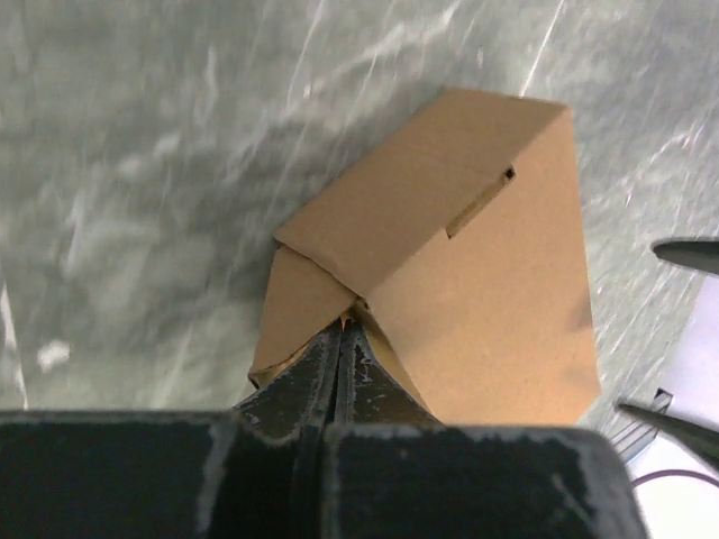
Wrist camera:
**How do the spot at [338, 37] and the spot at [393, 485] compare, which is closer to the camera?
A. the spot at [338, 37]
B. the spot at [393, 485]**
B

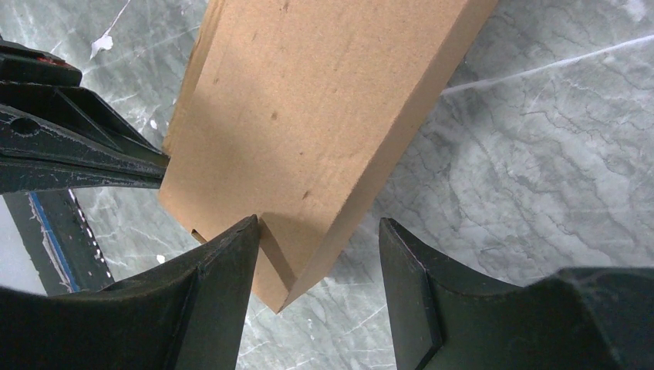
**How do the spot at [52, 116] and the spot at [419, 40] compare, which is closer to the camera?
A. the spot at [52, 116]
B. the spot at [419, 40]**
B

